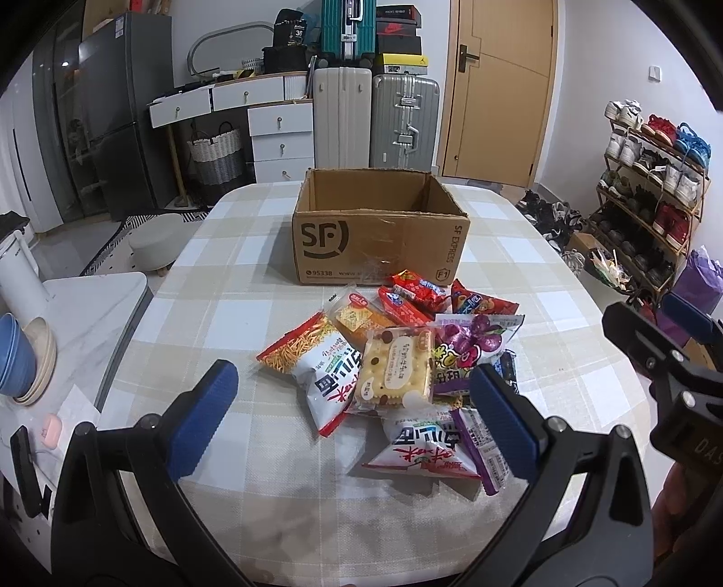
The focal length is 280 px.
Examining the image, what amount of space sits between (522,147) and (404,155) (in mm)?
1412

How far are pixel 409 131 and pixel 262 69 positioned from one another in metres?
1.109

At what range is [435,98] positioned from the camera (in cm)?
132.0

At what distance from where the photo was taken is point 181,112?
3.828 feet

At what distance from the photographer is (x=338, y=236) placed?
330 millimetres

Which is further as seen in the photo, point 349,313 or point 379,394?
point 349,313

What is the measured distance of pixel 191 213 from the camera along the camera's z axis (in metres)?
1.557

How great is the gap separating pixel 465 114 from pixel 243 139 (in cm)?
171.9

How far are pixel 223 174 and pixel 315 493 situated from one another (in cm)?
178.6

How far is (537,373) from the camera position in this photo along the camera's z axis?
26.4 cm

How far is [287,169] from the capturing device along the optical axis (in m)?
1.594

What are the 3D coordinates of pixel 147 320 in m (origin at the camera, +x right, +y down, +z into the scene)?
(-0.302, 0.056, 0.311)

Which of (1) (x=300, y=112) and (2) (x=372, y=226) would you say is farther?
(1) (x=300, y=112)

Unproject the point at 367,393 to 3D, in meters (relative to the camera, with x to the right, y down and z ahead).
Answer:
(0.008, 0.090, 0.210)

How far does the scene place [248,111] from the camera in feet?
4.286

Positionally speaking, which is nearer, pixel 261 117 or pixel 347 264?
pixel 347 264

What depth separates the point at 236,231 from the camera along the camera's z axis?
0.487 metres

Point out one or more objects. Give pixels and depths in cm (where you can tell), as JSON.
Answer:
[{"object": "noodle-snack bag", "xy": [312, 366], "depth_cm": 23.0}, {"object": "biscuit pack", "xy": [398, 375], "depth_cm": 21.1}, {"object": "purple bag", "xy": [470, 343]}]
